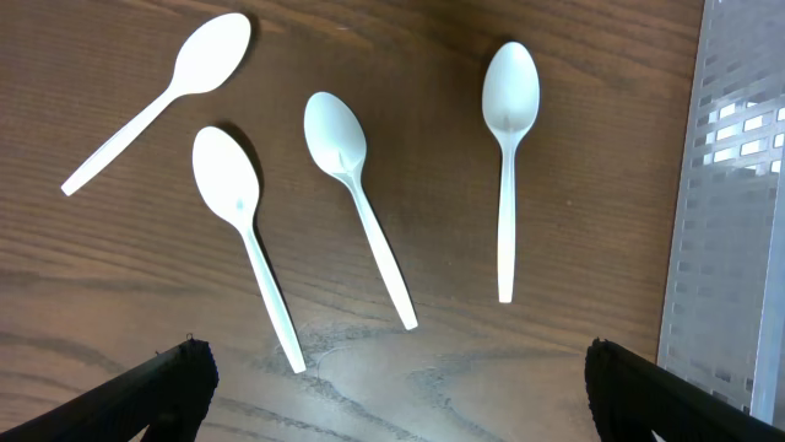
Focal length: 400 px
Is the white handle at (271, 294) more or less of a hazard to an arm working on the left side of the view than to one on the right?
A) more B) less
-> A
If you faced the camera, which of your ears, right or left, would be nearer to the white handle?
A) left B) right
-> B
